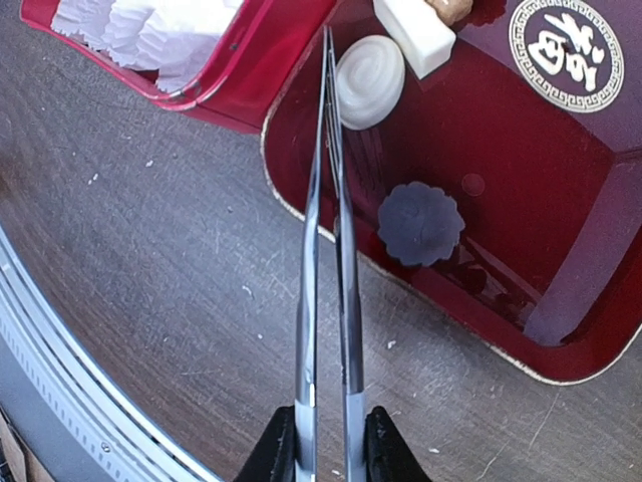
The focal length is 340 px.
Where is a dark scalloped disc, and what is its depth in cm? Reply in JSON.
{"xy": [420, 224], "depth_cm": 10.9}
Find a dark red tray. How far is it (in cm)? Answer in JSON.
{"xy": [522, 282], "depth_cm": 11.9}
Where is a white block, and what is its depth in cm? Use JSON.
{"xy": [413, 34], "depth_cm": 10.0}
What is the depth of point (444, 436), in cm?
13.6
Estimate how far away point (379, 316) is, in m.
0.138
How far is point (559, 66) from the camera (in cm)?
10.3
